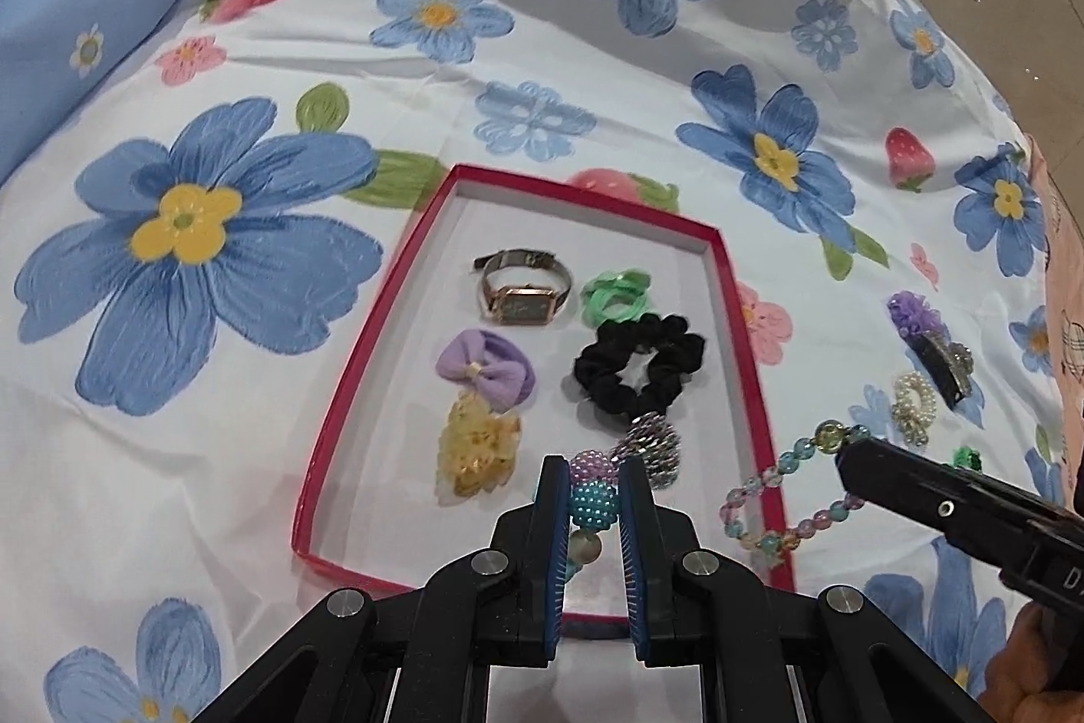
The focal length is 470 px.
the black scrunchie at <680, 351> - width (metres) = 0.06
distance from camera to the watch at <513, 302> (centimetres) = 27
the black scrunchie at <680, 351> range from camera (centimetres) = 26
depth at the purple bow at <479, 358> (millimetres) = 240
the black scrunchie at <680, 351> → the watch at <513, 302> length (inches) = 4
